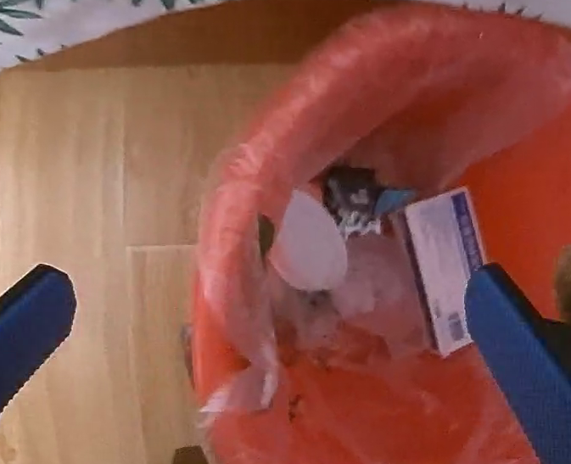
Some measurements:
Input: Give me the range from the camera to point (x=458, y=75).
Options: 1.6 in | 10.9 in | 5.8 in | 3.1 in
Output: 10.9 in
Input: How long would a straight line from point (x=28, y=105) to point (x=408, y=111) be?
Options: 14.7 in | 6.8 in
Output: 14.7 in
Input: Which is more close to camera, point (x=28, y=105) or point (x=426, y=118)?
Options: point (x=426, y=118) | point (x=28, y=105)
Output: point (x=426, y=118)
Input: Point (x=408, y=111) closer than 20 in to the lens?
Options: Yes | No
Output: Yes
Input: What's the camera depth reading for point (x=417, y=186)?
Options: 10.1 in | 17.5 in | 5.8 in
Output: 17.5 in
